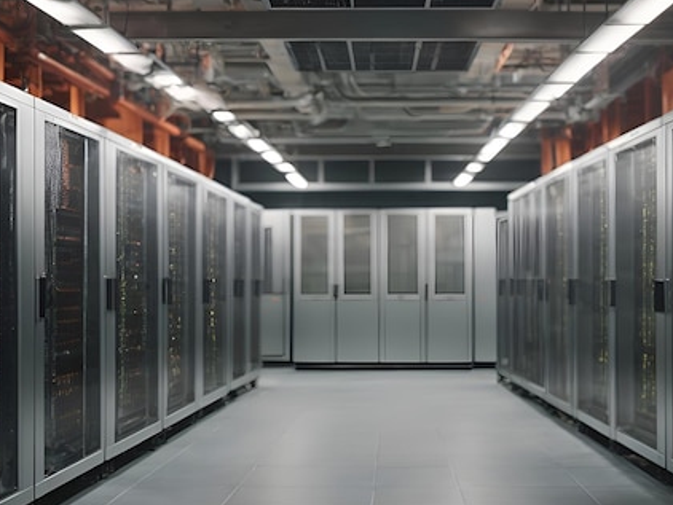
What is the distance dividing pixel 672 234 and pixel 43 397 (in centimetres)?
328

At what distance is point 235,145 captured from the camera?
11861 mm

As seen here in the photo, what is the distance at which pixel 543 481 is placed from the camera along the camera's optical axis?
4.80 metres

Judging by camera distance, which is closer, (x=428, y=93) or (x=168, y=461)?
(x=168, y=461)

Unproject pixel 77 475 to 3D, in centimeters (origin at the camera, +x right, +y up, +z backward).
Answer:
(-134, -115, -449)

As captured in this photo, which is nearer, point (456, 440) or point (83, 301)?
point (83, 301)

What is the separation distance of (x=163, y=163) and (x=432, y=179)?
709cm

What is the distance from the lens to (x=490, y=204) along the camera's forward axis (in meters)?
12.7

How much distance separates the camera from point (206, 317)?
25.2 ft

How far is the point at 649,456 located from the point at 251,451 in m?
2.61

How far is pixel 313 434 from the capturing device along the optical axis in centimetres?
658

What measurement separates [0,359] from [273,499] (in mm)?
1531

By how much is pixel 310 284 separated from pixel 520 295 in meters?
3.96

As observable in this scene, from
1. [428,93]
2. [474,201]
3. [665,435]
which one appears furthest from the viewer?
[474,201]

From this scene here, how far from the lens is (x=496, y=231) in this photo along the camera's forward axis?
426 inches

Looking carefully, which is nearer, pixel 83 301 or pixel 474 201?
pixel 83 301

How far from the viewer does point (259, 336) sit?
34.2ft

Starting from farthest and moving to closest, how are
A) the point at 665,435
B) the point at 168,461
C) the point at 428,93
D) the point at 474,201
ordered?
the point at 474,201 > the point at 428,93 > the point at 168,461 > the point at 665,435

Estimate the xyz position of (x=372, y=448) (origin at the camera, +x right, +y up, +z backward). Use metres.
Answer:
(0.25, -1.36, -5.92)

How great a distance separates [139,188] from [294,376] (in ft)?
19.8

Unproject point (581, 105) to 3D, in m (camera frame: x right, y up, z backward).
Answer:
(2.47, 1.48, -8.58)

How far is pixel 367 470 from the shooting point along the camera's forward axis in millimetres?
5152

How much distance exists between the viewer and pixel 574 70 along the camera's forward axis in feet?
17.3
